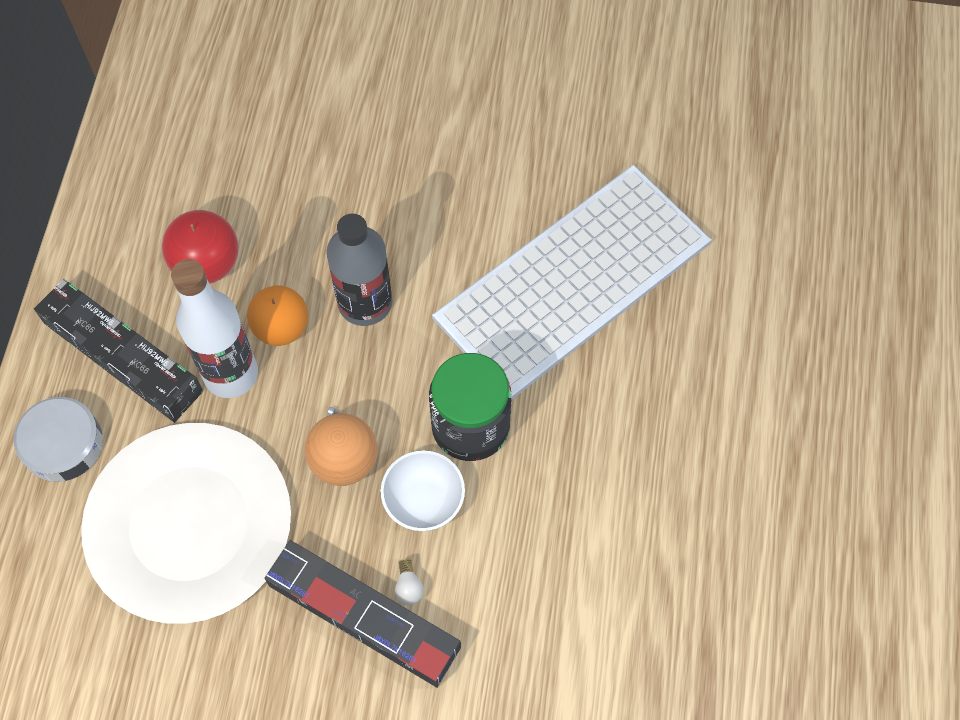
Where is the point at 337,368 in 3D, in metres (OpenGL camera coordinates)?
(-0.155, -0.009, -1.421)

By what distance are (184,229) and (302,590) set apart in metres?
0.411

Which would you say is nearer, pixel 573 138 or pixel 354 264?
pixel 354 264

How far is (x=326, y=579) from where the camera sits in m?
1.289

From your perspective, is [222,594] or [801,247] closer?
[222,594]

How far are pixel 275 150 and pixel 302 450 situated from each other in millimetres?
377

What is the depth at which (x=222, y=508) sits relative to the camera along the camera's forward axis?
1352 millimetres

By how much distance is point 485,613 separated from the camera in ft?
4.305

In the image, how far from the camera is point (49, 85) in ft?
6.276

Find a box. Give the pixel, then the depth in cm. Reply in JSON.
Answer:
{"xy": [119, 350], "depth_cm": 138.6}

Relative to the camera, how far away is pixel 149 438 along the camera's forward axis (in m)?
1.373

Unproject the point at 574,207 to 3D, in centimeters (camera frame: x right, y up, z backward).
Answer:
(10.9, 17.5, -150.3)

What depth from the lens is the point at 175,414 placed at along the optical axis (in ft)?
4.537

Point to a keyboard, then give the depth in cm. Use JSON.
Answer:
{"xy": [573, 279], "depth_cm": 144.6}

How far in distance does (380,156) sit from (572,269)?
0.271 meters

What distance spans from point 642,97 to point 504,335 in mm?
364

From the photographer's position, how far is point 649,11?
1.617m

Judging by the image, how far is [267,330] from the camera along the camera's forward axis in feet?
4.547

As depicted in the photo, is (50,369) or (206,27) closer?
(50,369)
